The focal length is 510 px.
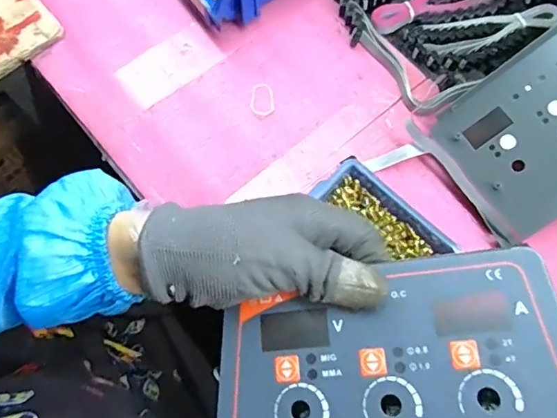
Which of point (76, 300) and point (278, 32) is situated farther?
point (278, 32)

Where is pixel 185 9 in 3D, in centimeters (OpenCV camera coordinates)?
(-9.7, -20.8, 51.5)

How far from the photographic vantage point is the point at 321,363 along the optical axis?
280mm

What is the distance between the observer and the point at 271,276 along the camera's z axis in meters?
0.270

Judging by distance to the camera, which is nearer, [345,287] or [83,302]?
[345,287]

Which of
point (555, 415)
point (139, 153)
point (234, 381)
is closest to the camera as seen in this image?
point (555, 415)

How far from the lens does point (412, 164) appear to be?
466 mm

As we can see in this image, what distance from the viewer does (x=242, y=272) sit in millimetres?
265

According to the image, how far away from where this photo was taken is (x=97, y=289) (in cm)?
30.8

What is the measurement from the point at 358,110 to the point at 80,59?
27.8 cm

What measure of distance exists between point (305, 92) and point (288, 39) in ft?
0.212

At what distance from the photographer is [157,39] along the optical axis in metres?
0.504

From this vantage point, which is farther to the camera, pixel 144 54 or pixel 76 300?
pixel 144 54

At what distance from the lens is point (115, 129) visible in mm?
471

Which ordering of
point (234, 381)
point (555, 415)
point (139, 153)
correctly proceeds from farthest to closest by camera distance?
point (139, 153) → point (234, 381) → point (555, 415)

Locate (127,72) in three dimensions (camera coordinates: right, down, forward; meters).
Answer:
(-0.148, -0.133, 0.487)

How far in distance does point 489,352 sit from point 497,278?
0.038 metres

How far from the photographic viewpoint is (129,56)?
0.495m

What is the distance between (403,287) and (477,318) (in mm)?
39

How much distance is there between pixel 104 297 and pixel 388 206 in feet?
0.746

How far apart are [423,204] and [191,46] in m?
0.274

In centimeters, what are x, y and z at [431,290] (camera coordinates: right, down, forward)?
(8.3, 4.4, 27.7)

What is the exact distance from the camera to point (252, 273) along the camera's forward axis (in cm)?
26.7
